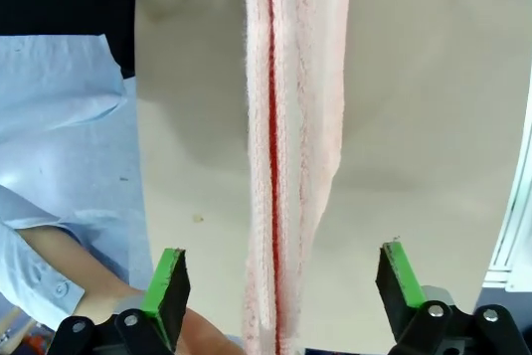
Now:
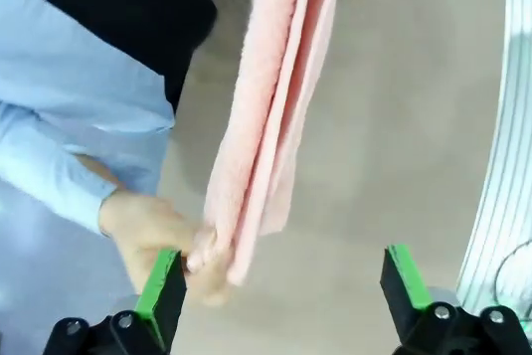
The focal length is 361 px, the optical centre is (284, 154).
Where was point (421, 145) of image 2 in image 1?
[449, 43]
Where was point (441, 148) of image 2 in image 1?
[474, 43]
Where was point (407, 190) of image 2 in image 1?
[440, 102]
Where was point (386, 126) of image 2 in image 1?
[401, 25]
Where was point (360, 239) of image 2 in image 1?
[392, 169]
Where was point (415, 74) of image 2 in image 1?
out of view
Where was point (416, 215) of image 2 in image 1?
[455, 130]
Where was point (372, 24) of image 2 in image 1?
out of view
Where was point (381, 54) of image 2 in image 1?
out of view
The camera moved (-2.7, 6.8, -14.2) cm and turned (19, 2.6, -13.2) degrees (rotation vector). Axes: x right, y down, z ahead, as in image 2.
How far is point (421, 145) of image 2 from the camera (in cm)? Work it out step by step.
In image 1: (449, 43)
Lens distortion: too large to triangulate
Depth by eye ≈ 60.5 cm
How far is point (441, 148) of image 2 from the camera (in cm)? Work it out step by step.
In image 1: (474, 43)
Lens distortion: too large to triangulate
Depth by eye ≈ 59.9 cm
